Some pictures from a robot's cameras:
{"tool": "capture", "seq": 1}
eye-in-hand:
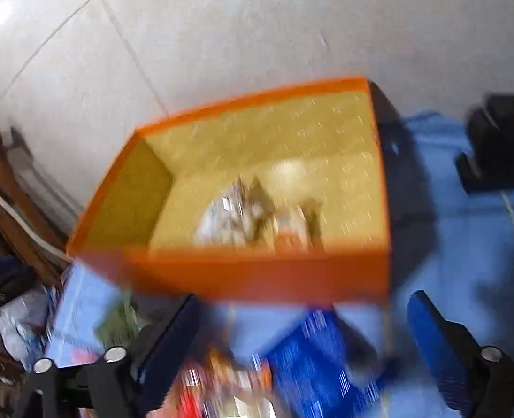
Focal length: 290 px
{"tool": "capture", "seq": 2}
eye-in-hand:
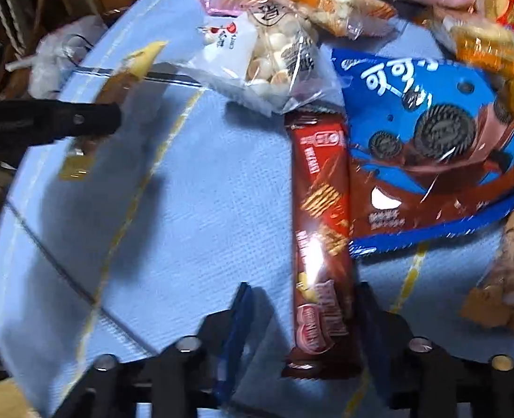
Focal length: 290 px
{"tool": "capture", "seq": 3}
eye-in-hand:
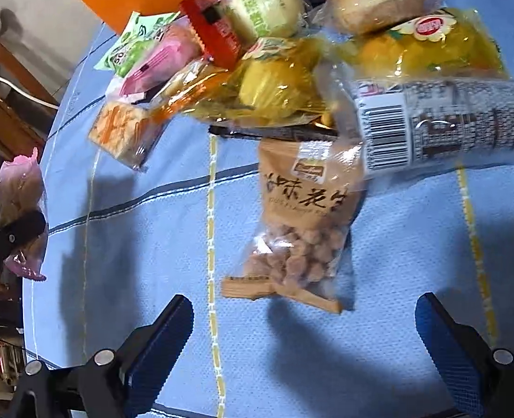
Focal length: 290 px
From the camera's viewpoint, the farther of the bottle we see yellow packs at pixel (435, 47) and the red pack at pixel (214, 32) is the red pack.
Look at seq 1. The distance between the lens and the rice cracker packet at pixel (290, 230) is 12.0 inches.
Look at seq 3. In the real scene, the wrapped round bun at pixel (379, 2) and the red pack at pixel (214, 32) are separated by 4.2 inches, point to point.
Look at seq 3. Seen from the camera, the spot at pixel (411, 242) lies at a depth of 5.2 inches.
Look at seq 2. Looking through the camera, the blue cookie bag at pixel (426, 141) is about 4.0 inches away.
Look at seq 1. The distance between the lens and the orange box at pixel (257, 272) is 8.4 inches.
